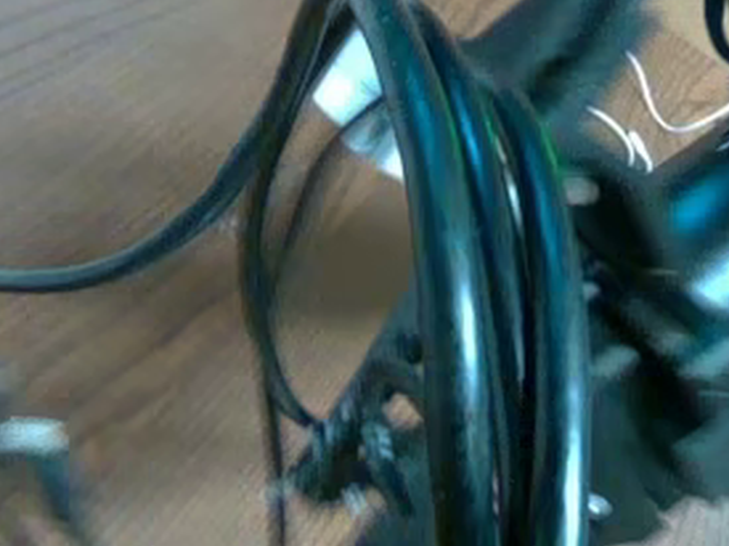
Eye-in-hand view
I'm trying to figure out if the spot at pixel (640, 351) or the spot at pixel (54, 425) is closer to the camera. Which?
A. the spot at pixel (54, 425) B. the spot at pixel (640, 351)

B.

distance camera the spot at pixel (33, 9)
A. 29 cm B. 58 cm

B.

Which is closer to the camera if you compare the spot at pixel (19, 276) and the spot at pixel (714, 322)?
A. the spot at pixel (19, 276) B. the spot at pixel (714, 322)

B.

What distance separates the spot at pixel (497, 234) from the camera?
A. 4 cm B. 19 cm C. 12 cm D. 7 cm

D.

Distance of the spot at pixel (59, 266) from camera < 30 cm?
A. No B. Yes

A.

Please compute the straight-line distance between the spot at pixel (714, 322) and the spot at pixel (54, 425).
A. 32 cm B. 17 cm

A.

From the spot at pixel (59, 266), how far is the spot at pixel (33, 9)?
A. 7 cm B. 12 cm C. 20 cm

C.

